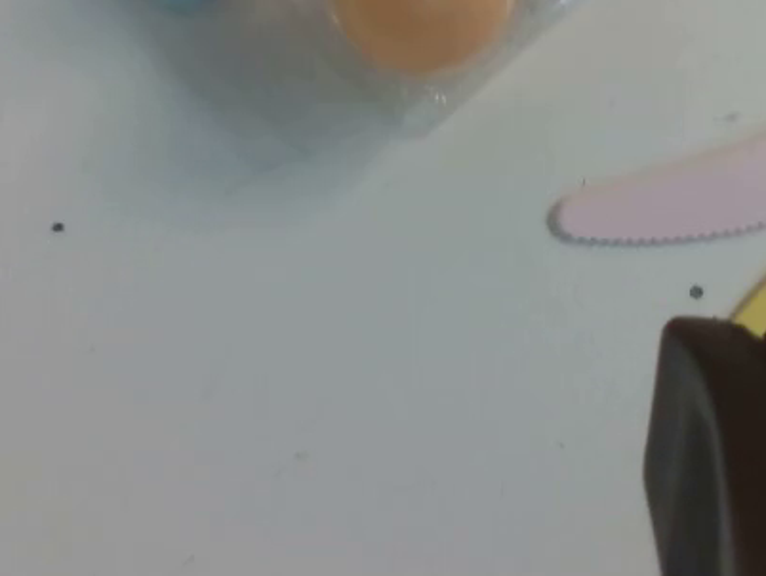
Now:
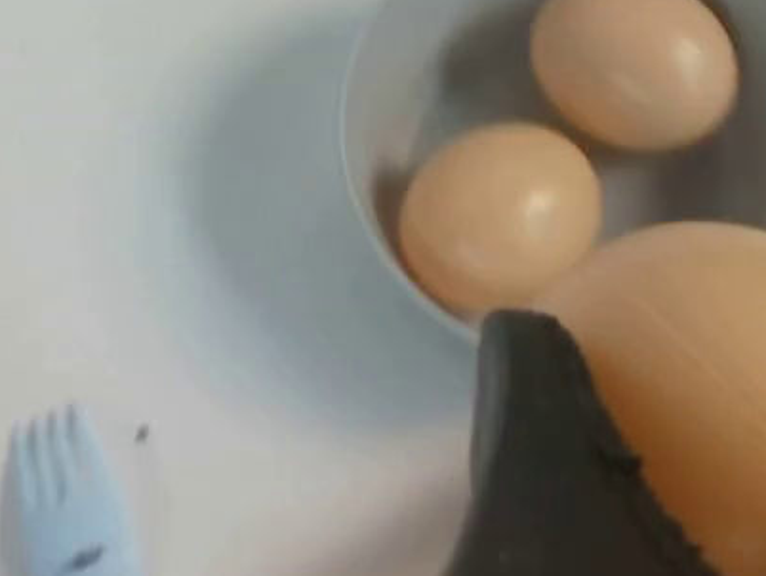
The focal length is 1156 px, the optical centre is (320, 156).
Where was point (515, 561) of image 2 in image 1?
on the gripper
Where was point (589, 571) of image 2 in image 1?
on the gripper
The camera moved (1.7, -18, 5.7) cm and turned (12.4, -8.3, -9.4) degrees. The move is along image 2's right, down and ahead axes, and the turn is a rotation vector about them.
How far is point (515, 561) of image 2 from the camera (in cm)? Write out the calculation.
Same point in image 1: it moves with the camera, so can't triangulate
Depth by eye ≈ 7.1 cm
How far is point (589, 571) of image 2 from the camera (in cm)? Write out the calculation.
Same point in image 1: it moves with the camera, so can't triangulate
Depth by eye ≈ 7.0 cm
